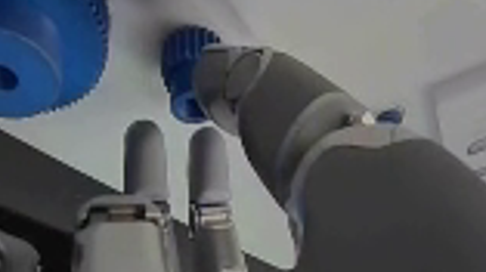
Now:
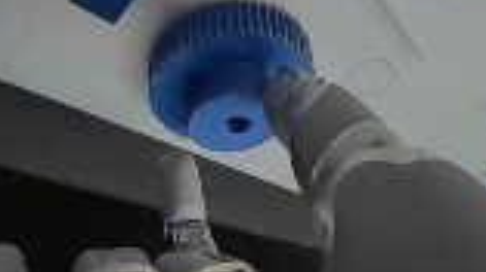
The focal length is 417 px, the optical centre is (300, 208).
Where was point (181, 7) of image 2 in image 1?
out of view
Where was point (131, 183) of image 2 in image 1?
out of view
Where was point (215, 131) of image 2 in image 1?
out of view
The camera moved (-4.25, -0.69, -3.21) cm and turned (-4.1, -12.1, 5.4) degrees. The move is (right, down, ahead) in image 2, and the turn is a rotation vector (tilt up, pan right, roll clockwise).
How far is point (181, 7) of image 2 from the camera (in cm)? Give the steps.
Match in image 1: out of view, so can't triangulate
Depth ≈ 11.7 cm
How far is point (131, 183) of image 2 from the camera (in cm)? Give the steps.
Match in image 1: out of view, so can't triangulate
Depth ≈ 21.3 cm
